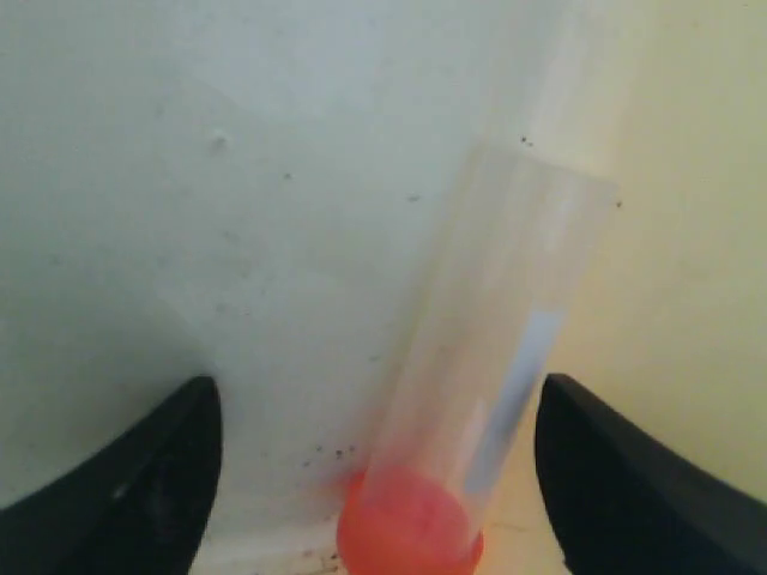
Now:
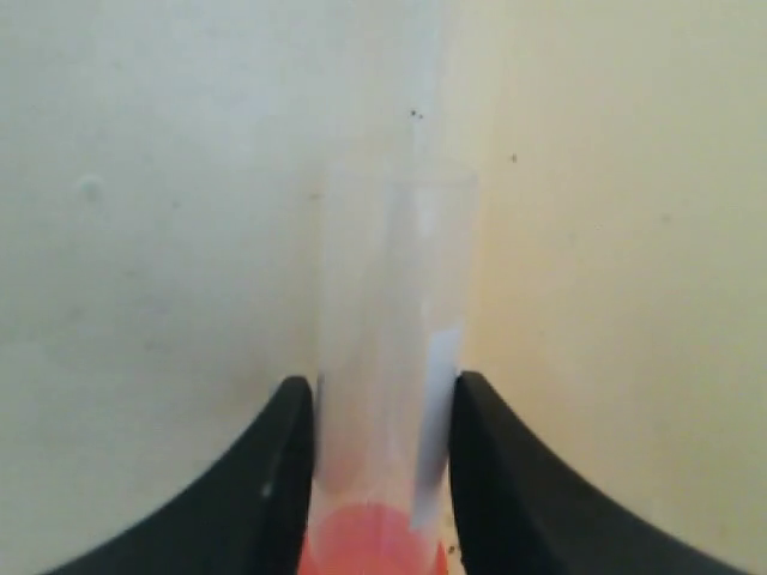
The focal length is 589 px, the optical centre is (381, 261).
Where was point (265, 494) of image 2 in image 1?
on the gripper
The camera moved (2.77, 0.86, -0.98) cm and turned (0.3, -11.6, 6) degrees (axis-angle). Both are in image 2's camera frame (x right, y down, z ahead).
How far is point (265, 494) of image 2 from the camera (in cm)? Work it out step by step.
In image 1: it moves with the camera, so can't triangulate
Estimated depth: about 7.4 cm
